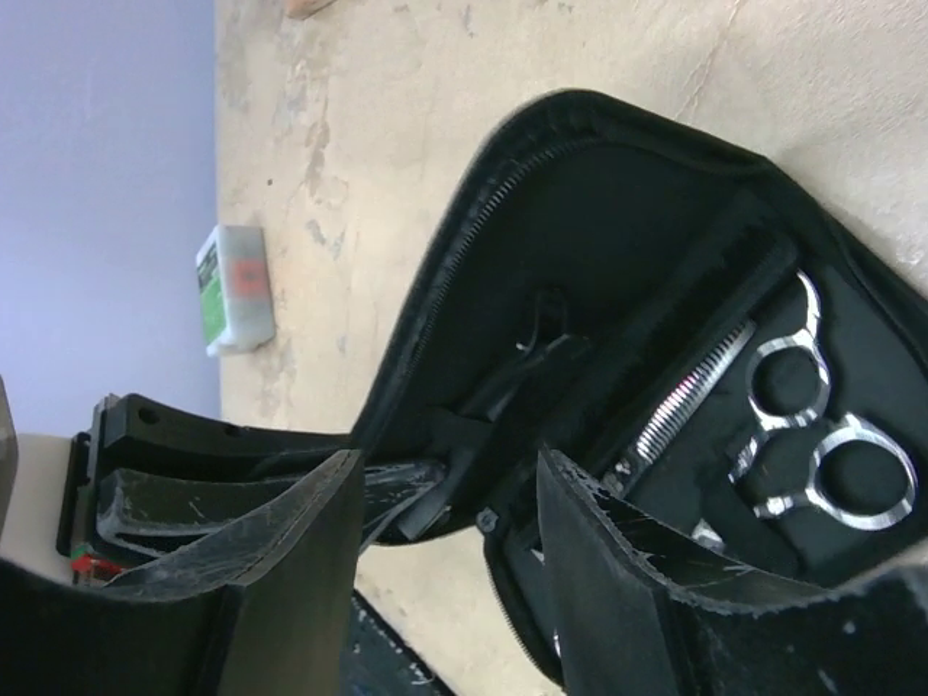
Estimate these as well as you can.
### what sideways move puts the gripper in line with the scissors, in meters? A rough figure will do.
The side offset from the fingertips to the scissors works out to 0.11 meters to the right.

### How far forward is the scissors, measured from the fingertips along where the gripper points, in meters? A rough figure will do.
Moving straight along its axis, the tool tip reaches the level of the scissors after 0.02 meters.

